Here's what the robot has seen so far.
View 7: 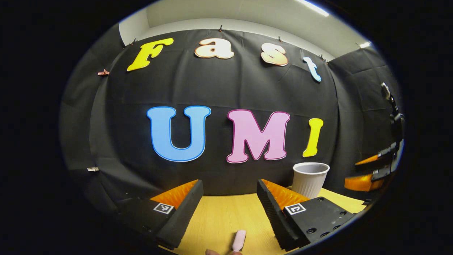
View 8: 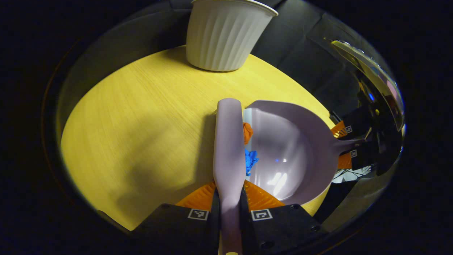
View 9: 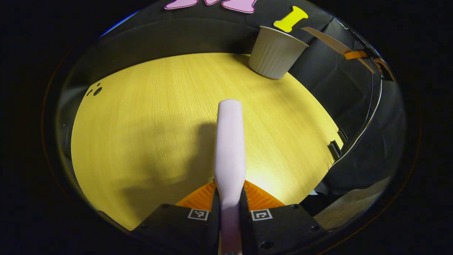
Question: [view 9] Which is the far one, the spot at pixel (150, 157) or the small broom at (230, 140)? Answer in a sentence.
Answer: The spot at pixel (150, 157) is further.

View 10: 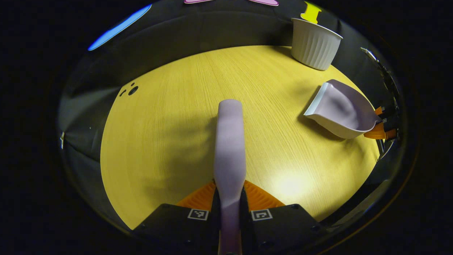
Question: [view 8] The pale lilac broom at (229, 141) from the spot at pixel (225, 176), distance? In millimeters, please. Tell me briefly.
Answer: approx 39 millimetres

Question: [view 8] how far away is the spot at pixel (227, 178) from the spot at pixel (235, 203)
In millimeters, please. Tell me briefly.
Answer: ~28 millimetres

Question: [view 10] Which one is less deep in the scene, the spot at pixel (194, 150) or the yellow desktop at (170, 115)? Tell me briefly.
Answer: The spot at pixel (194, 150), by the look of it.

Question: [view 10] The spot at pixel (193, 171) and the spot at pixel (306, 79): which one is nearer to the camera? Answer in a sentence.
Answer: The spot at pixel (193, 171) is closer.

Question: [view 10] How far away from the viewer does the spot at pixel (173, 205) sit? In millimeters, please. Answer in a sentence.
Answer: It's about 64 millimetres away.

